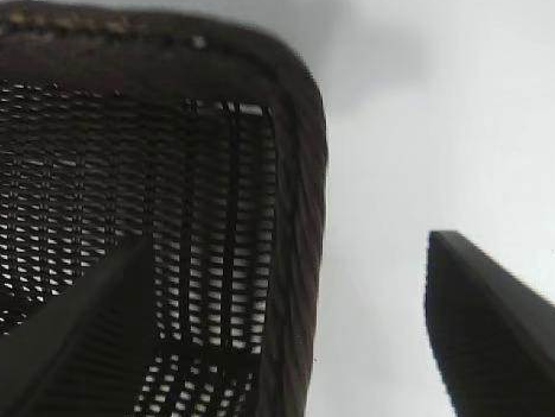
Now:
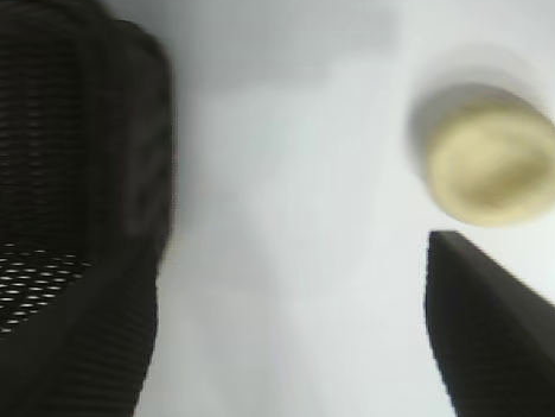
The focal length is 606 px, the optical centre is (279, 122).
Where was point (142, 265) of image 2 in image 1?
on the gripper
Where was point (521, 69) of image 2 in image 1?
out of view
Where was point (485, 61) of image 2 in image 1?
out of view
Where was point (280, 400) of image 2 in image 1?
out of view
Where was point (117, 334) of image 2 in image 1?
on the gripper
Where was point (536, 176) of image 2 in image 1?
out of view
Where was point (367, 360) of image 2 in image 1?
out of view
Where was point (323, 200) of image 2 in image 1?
hidden
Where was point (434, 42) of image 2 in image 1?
out of view
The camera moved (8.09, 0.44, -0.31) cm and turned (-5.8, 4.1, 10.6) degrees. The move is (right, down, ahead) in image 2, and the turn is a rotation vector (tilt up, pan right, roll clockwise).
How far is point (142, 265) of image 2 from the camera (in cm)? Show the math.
Match in image 1: it moves with the camera, so can't triangulate
Depth ≈ 11.1 cm
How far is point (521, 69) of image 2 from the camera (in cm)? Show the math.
Match in image 1: out of view, so can't triangulate
Depth ≈ 27.5 cm
